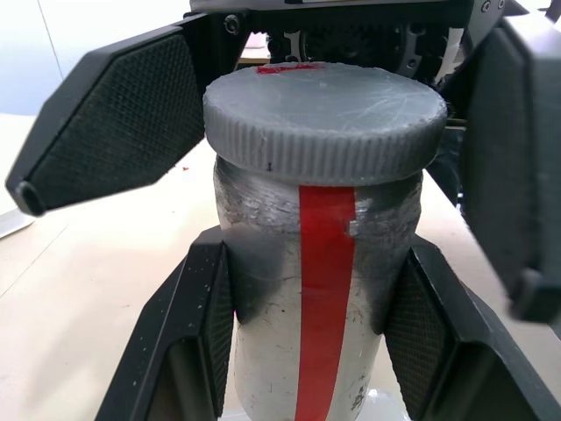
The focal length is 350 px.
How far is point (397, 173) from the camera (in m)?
0.057
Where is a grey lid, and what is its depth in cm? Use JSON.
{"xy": [322, 123], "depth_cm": 5.6}
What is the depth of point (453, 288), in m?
0.064
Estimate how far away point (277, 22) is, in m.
0.087
